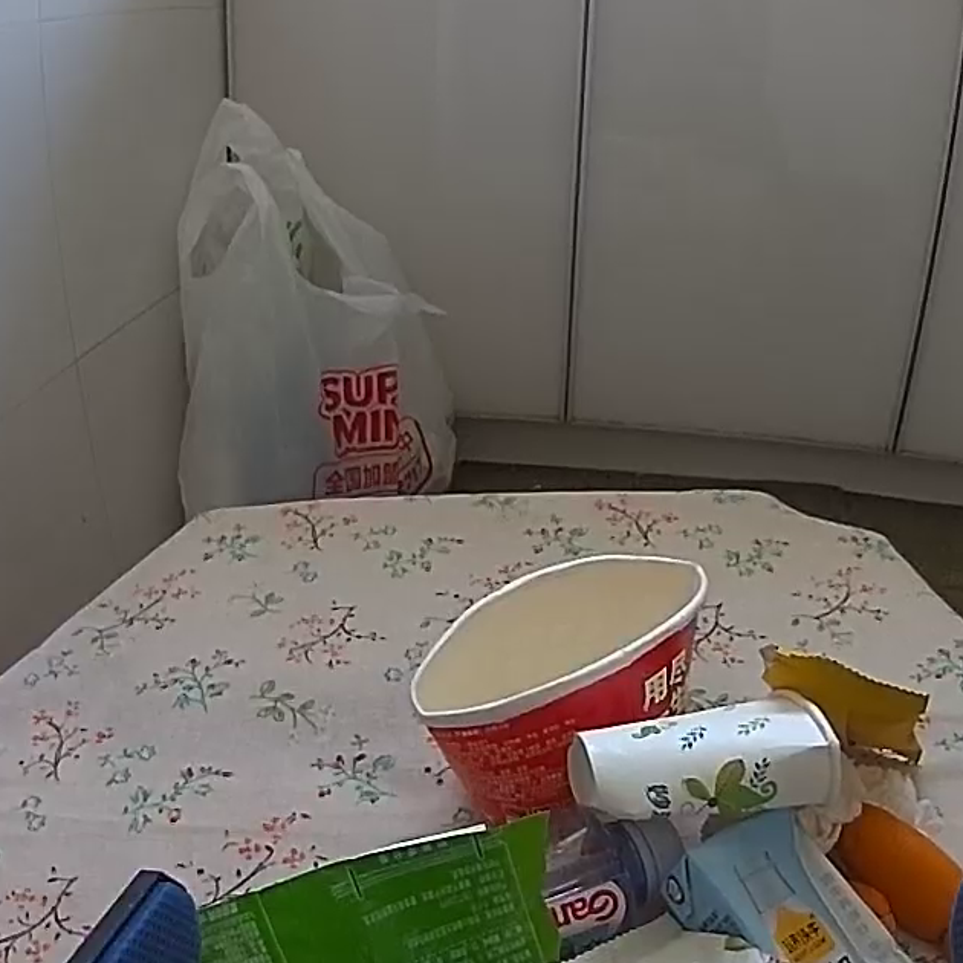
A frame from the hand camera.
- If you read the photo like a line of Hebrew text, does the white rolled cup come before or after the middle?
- before
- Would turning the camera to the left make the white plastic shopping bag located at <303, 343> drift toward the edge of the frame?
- no
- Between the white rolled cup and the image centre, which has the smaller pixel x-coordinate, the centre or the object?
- the centre
